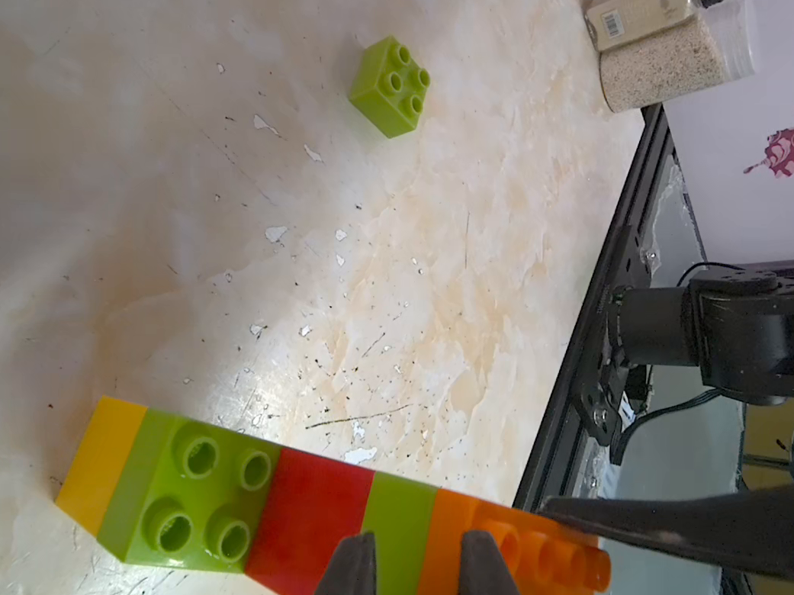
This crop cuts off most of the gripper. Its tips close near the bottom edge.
Operator: The yellow brick near column 98, row 463: how far in front of the fingers, along the direction the hand points? Tell me briefly.
Robot: 2 inches forward.
Operator: The yellow brick near column 98, row 463 sideways from the fingers: how far? Reply in plain English.
Robot: For the yellow brick near column 98, row 463: 3 inches to the left.
